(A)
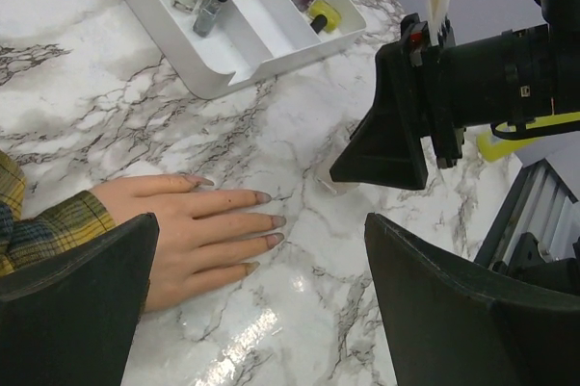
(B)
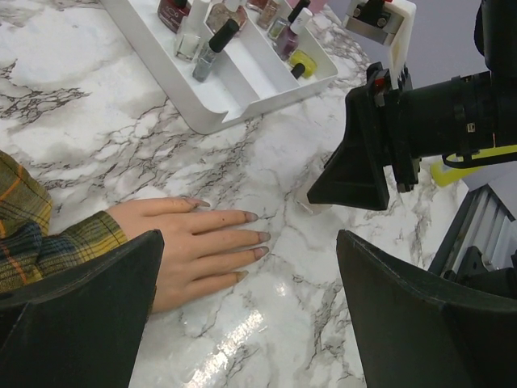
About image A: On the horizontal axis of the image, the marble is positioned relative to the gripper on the left.
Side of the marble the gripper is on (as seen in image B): right
